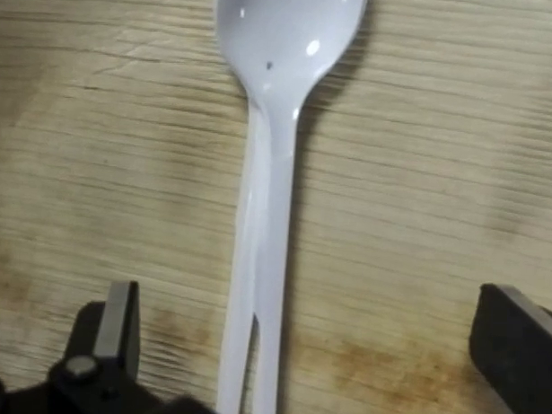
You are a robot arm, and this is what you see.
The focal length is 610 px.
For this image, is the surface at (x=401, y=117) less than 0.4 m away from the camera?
yes
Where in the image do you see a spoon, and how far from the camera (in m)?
(x=276, y=112), 0.166 m
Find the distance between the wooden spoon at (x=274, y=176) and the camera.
There isn't a wooden spoon in this view.
